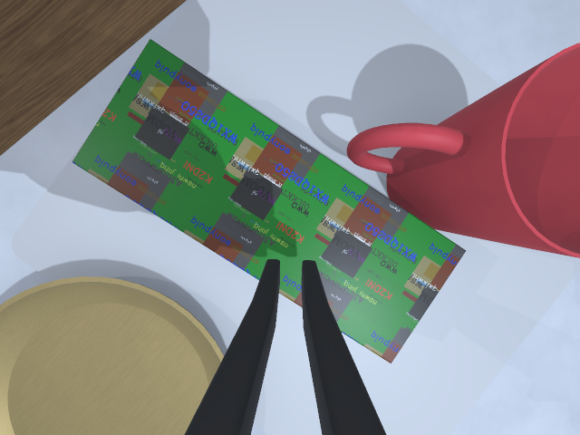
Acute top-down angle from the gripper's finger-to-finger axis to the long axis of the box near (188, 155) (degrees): 32
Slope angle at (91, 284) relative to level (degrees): 45
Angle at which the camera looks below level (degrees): 87
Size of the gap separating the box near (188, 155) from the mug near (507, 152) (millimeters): 7
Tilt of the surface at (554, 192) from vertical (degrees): 2
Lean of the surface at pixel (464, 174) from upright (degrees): 2
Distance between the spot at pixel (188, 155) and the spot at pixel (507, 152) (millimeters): 196
